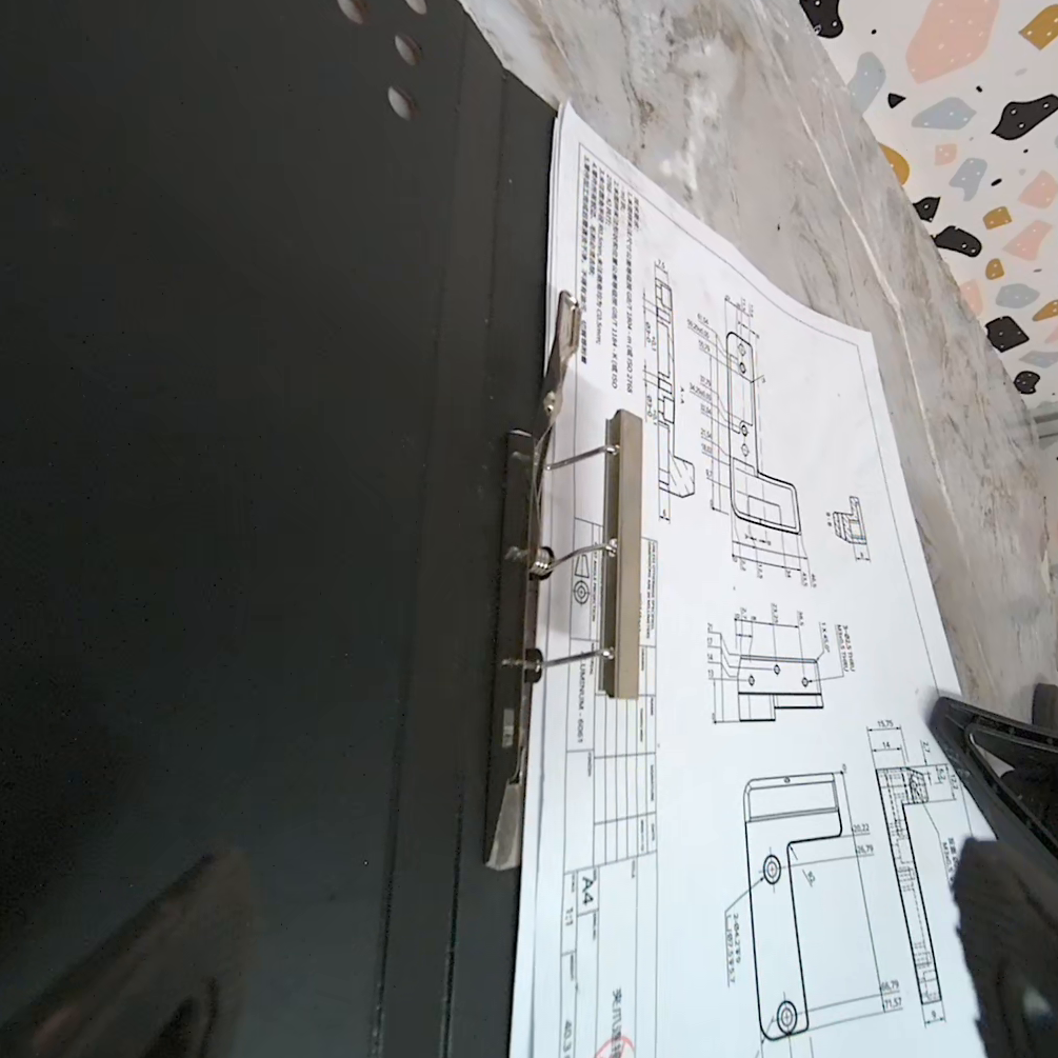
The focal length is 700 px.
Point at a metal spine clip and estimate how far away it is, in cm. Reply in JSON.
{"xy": [622, 554], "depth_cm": 17.6}
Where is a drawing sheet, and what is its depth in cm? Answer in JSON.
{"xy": [793, 503], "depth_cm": 29.6}
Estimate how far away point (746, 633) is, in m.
0.254
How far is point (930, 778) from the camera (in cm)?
36.6
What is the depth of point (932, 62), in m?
0.474
